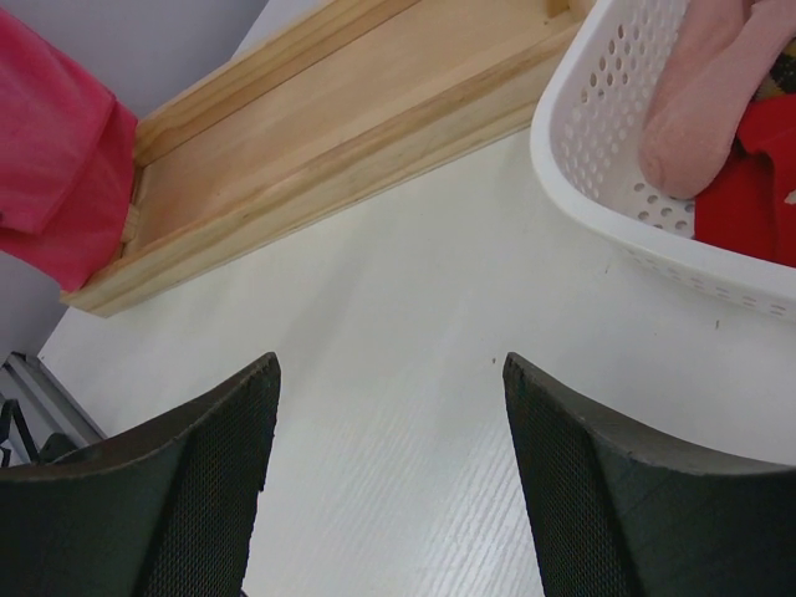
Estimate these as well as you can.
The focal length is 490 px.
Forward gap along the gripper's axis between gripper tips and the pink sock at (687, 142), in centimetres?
13.9

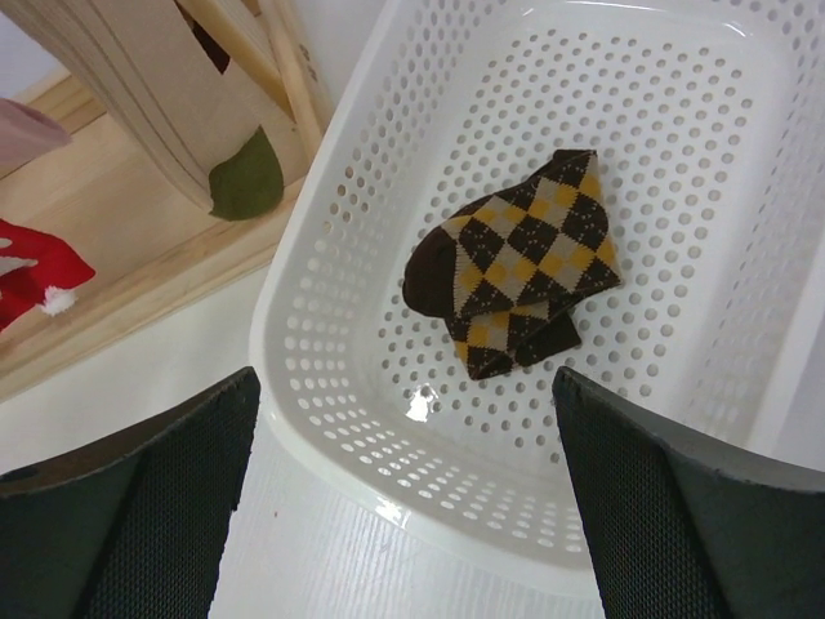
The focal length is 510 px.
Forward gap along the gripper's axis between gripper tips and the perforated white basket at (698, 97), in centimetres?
21.0

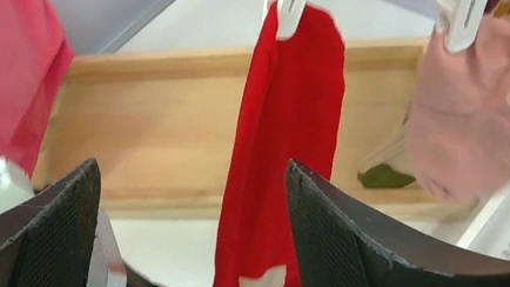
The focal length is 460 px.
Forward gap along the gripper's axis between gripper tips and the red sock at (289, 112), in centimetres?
7.0

